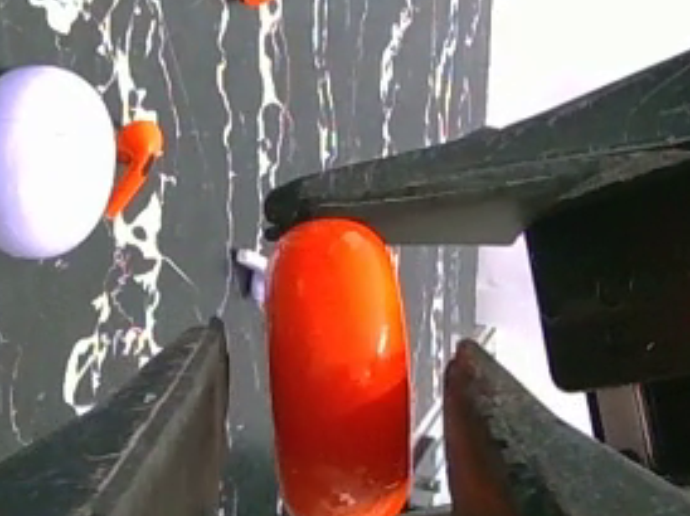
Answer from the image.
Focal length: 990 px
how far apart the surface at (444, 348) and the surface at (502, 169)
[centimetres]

59.6 centimetres.

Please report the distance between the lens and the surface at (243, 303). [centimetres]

40.5 centimetres.

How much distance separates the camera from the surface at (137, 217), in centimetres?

32.2 centimetres.

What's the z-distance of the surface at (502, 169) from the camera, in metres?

0.163 metres.

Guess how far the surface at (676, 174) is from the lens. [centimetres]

19.0 centimetres.

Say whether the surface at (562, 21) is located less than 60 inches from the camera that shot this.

Yes.

